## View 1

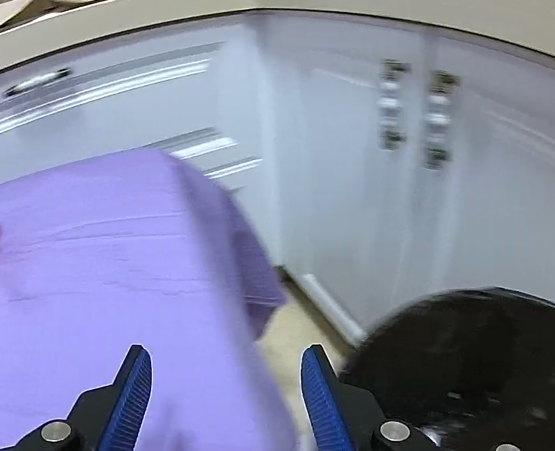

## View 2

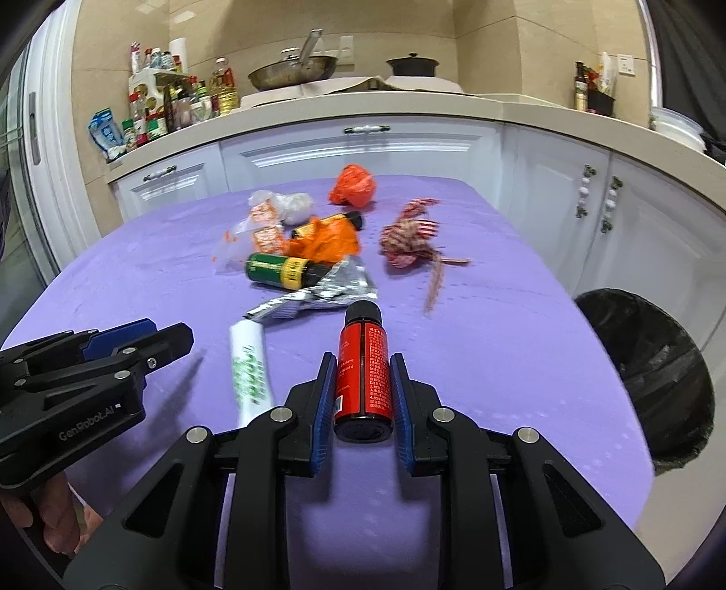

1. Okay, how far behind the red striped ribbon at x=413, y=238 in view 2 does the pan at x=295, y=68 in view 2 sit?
~0.449 m
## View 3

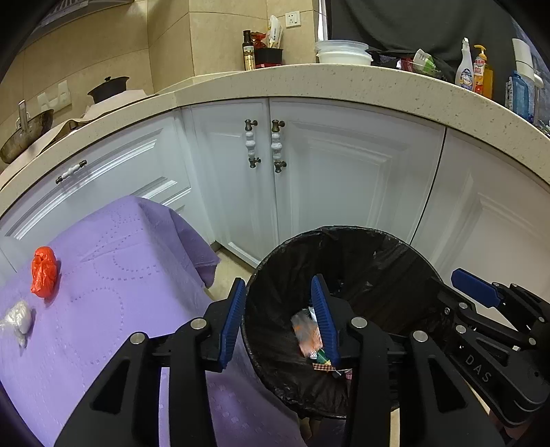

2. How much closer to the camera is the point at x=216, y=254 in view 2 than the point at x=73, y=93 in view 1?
0.366 m
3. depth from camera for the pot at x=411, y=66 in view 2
~0.725 m
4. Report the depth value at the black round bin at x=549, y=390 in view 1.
~0.267 m
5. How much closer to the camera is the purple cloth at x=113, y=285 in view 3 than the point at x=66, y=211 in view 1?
0.135 m
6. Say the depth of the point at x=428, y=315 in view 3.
~0.222 m
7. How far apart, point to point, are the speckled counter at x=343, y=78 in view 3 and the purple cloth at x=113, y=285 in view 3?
~0.397 m
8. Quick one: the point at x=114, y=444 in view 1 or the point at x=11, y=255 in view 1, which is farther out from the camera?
the point at x=11, y=255 in view 1
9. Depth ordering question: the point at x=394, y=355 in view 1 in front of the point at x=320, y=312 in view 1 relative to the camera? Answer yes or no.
yes
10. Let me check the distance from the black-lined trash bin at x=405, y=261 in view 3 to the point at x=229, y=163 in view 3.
~0.512 m
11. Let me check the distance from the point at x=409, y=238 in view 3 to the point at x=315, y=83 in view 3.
~0.324 m
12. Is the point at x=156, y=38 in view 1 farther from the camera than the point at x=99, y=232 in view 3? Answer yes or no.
yes
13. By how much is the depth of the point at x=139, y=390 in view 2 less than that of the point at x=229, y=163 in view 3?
0.499 m
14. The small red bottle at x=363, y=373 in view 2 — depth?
~0.109 m
